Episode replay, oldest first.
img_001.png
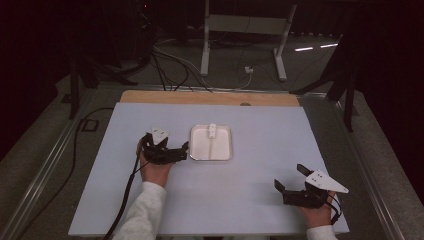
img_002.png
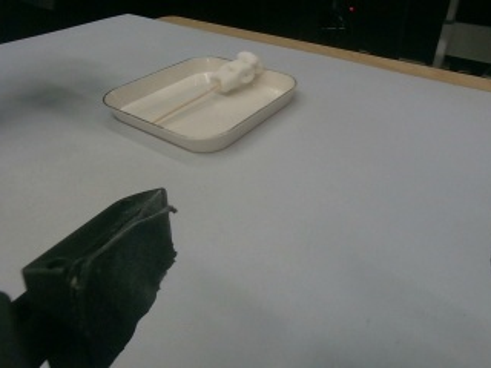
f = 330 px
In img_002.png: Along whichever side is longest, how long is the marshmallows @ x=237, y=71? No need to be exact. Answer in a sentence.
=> That's around 6 cm.
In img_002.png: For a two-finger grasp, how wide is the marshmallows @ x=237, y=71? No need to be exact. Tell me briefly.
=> 3 cm wide.
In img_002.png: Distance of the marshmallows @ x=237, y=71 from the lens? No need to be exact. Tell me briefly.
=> 36 cm or so.
